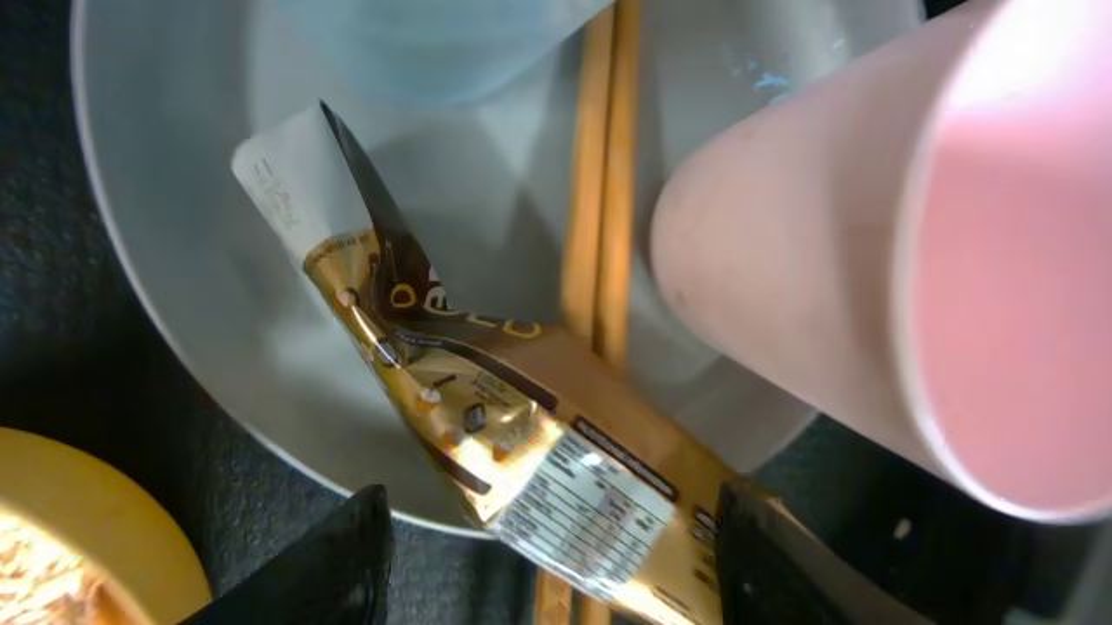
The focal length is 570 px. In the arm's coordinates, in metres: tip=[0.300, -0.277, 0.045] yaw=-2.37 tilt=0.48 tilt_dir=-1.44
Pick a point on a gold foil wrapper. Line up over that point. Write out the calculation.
Gold foil wrapper: pixel (523, 426)
Where the gripper would land: (537, 493)
Error right in the image ~ -0.003 m
Error up in the image ~ 0.013 m
Image right, in the arm's axes = (cos(yaw), sin(yaw)) = (cos(-2.37), sin(-2.37)) = (-0.717, -0.697)
Image up, in the arm's axes = (-sin(yaw), cos(yaw)) = (0.697, -0.717)
Move = error right * image right + error up * image up = -0.003 * (-0.717, -0.697) + 0.013 * (0.697, -0.717) = (0.011, -0.007) m
Goal = tip + move = (0.300, -0.277) + (0.011, -0.007) = (0.311, -0.284) m
Length of the move = sqrt(0.011**2 + (-0.007)**2) = 0.013 m
Lined up before the move (within 0.02 m)? 0.013 < 0.02, so yes
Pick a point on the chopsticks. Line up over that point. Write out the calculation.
Chopsticks: pixel (600, 210)
Where the gripper would land: (537, 493)
Error right in the image ~ 0.023 m
Error up in the image ~ 0.055 m
Image right, in the arm's axes = (cos(yaw), sin(yaw)) = (cos(-2.37), sin(-2.37)) = (-0.717, -0.697)
Image up, in the arm's axes = (-sin(yaw), cos(yaw)) = (0.697, -0.717)
Move = error right * image right + error up * image up = 0.023 * (-0.717, -0.697) + 0.055 * (0.697, -0.717) = (0.022, -0.055) m
Goal = tip + move = (0.300, -0.277) + (0.022, -0.055) = (0.322, -0.332) m
Length of the move = sqrt(0.022**2 + (-0.055)**2) = 0.059 m
Lined up before the move (within 0.02 m)? 0.059 >= 0.02, so no
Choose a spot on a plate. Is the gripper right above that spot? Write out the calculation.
Plate: pixel (191, 294)
Where the gripper would land: (537, 493)
Error right in the image ~ -0.064 m
Error up in the image ~ 0.036 m
Image right, in the arm's axes = (cos(yaw), sin(yaw)) = (cos(-2.37), sin(-2.37)) = (-0.717, -0.697)
Image up, in the arm's axes = (-sin(yaw), cos(yaw)) = (0.697, -0.717)
Move = error right * image right + error up * image up = -0.064 * (-0.717, -0.697) + 0.036 * (0.697, -0.717) = (0.071, 0.019) m
Goal = tip + move = (0.300, -0.277) + (0.071, 0.019) = (0.371, -0.258) m
Length of the move = sqrt(0.071**2 + 0.019**2) = 0.073 m
Lined up (within 0.02 m)? 0.073 >= 0.02, so no
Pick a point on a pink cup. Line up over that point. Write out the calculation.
Pink cup: pixel (836, 261)
Where the gripper would land: (537, 493)
Error right in the image ~ 0.031 m
Error up in the image ~ 0.043 m
Image right, in the arm's axes = (cos(yaw), sin(yaw)) = (cos(-2.37), sin(-2.37)) = (-0.717, -0.697)
Image up, in the arm's axes = (-sin(yaw), cos(yaw)) = (0.697, -0.717)
Move = error right * image right + error up * image up = 0.031 * (-0.717, -0.697) + 0.043 * (0.697, -0.717) = (0.008, -0.052) m
Goal = tip + move = (0.300, -0.277) + (0.008, -0.052) = (0.308, -0.329) m
Length of the move = sqrt(0.008**2 + (-0.052)**2) = 0.053 m
Lined up before the move (within 0.02 m)? 0.053 >= 0.02, so no
